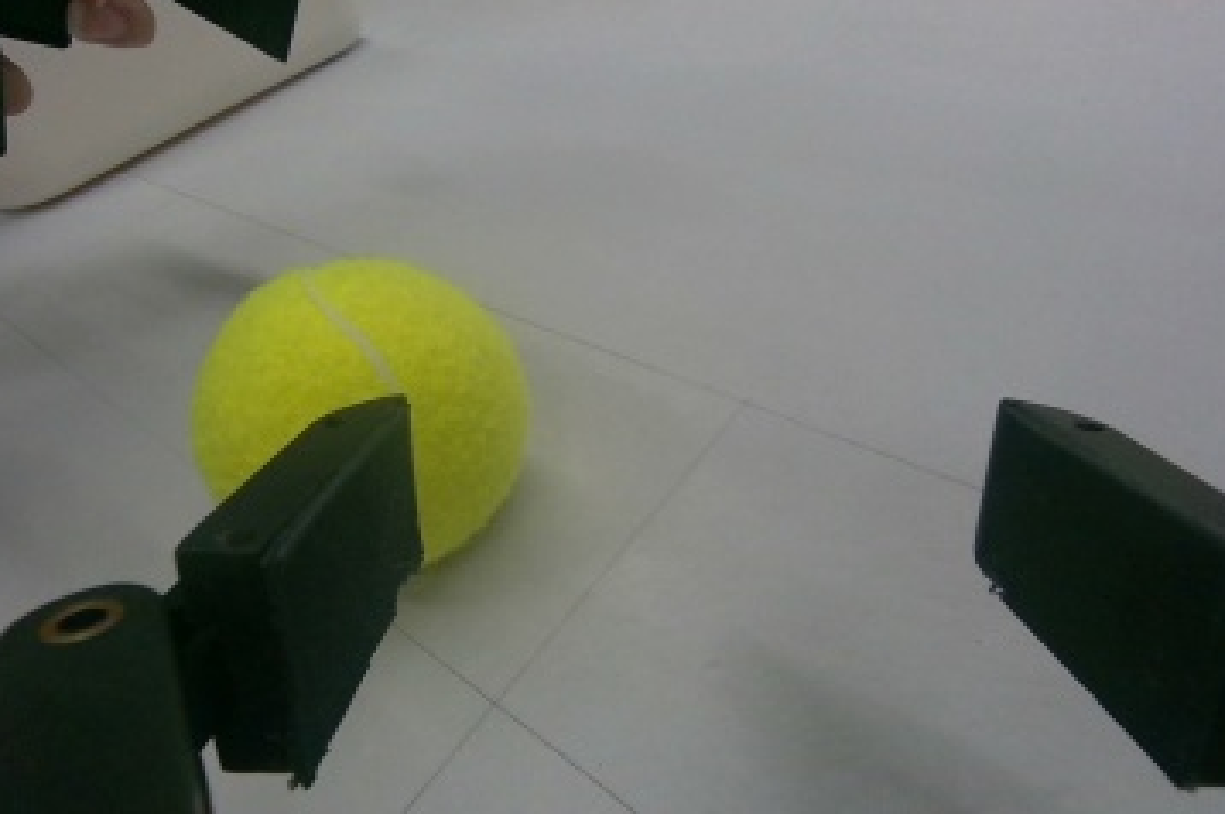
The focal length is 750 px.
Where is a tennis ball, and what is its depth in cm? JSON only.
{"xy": [354, 330], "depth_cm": 13.4}
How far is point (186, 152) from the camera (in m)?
0.379
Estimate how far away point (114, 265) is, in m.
0.303
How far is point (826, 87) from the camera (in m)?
0.313
